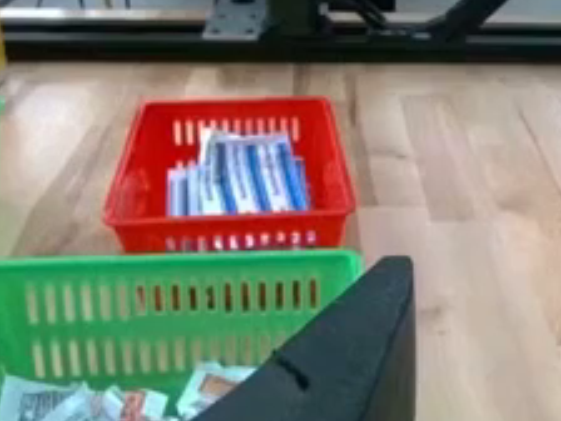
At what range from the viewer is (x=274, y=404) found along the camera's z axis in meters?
0.069

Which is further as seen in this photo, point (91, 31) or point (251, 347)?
point (91, 31)

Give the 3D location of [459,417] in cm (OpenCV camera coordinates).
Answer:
(7.3, 8.4, 33.0)

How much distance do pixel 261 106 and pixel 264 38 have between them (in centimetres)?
25.2

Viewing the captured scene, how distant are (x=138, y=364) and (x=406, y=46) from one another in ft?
1.477

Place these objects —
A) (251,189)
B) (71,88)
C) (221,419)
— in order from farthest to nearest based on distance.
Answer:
(71,88), (251,189), (221,419)

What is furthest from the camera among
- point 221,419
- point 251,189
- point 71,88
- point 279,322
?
point 71,88

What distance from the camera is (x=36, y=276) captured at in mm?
345

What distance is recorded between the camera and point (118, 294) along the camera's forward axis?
0.348m

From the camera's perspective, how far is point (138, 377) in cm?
35.5

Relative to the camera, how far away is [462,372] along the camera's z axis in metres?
0.357

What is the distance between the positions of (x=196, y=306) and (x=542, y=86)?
16.95 inches

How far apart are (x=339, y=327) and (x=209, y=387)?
26.4cm

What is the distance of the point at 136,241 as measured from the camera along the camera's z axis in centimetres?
38.9

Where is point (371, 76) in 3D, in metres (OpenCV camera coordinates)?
(0.080, -0.116, 0.696)

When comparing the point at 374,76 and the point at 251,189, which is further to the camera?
the point at 374,76

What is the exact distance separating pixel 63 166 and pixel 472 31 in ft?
1.207

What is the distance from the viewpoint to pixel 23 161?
0.563 m

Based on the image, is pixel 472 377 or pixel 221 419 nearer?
pixel 221 419

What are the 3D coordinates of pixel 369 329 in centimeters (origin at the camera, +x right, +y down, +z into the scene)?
(0.9, 1.2, 8.4)

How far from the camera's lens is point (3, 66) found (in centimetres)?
68.6

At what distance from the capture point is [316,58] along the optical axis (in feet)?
2.392

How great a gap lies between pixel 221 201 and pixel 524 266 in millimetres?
166
